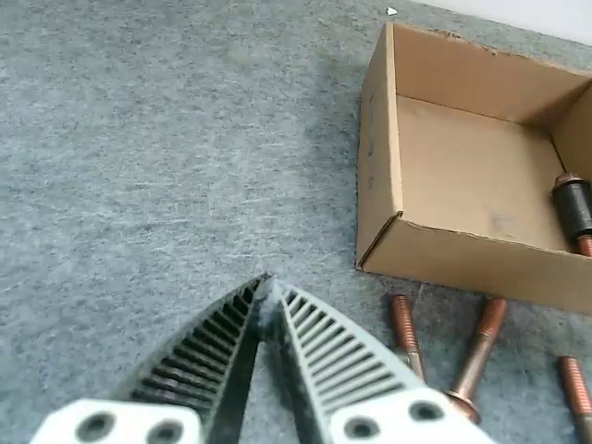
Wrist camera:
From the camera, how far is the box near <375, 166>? About 8.2 in
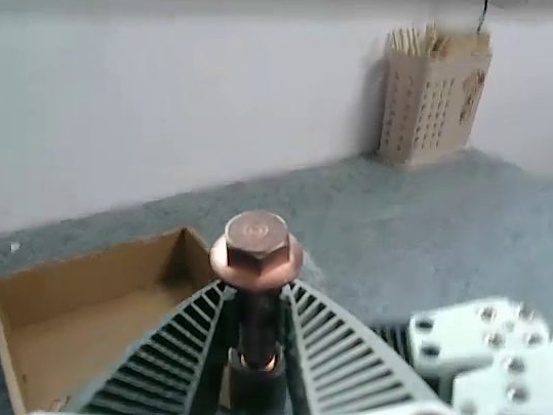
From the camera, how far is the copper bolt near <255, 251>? About 3.7 in
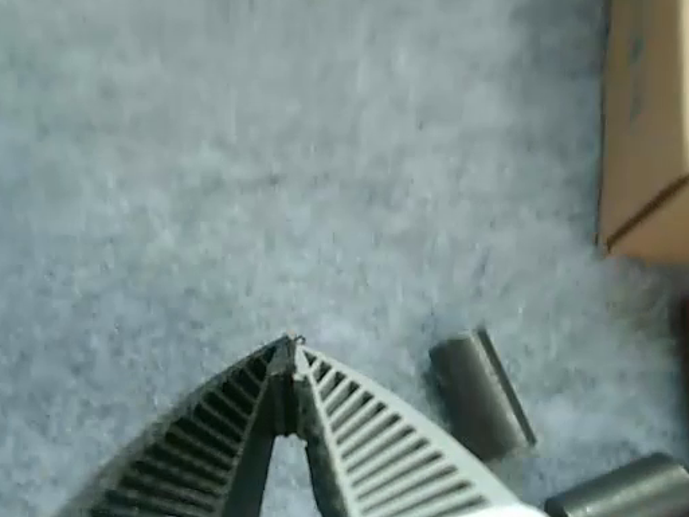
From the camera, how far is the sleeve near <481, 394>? About 6.3 in
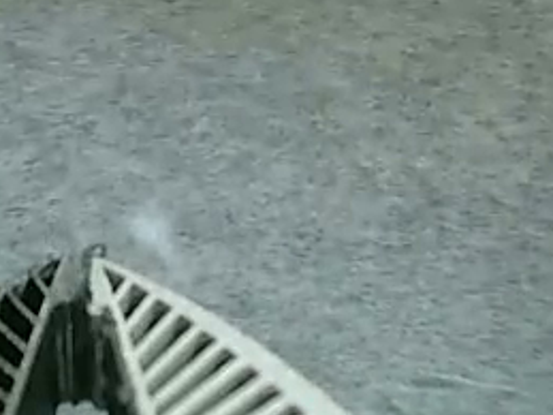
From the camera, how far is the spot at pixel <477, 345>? About 10.1 in
